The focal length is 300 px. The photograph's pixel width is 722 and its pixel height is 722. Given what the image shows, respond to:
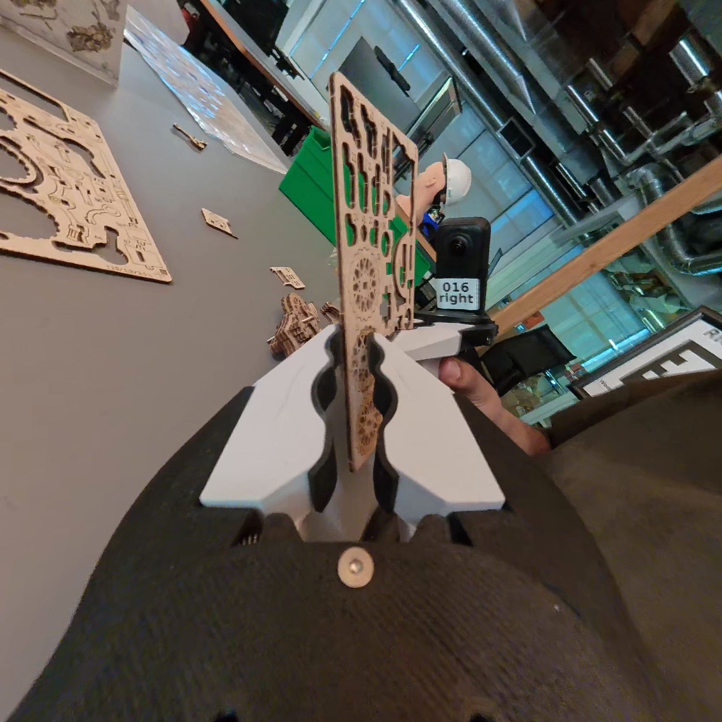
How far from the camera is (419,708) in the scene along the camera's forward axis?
0.037m

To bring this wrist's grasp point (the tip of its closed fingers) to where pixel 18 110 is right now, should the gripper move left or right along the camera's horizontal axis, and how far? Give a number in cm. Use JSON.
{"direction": "left", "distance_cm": 20.9}

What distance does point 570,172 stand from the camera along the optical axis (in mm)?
4372

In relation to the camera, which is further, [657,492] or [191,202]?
[191,202]

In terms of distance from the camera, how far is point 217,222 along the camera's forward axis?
0.925ft

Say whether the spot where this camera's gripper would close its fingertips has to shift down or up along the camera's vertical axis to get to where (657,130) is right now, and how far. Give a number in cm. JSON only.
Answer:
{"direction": "up", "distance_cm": 238.1}

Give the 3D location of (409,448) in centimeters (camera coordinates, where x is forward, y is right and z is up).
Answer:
(7.6, 1.2, -2.2)

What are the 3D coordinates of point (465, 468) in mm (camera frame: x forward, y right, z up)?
(71, 25, -25)

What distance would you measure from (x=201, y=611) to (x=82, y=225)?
0.214 meters

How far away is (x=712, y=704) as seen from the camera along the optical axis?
0.126m

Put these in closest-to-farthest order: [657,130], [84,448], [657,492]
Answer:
[84,448] → [657,492] → [657,130]

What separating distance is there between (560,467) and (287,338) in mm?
267

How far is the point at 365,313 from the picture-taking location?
142 mm

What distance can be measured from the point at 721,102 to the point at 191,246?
10.749 feet

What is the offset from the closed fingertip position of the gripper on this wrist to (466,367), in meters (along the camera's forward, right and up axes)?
(0.084, 0.082, -0.020)

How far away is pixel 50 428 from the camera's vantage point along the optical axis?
112mm

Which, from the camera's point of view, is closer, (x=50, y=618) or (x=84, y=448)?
(x=50, y=618)

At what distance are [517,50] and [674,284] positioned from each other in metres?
3.307

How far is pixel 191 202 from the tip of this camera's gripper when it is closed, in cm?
23.4

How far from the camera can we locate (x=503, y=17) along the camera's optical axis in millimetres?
3524

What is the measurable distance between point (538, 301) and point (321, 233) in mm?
2580

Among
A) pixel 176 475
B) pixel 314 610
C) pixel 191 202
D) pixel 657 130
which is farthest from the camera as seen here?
pixel 657 130

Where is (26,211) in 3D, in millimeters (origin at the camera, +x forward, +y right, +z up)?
(154, -170, 76)

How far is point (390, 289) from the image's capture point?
167 mm

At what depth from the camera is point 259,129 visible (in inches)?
25.20

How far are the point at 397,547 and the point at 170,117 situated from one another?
48.8 centimetres
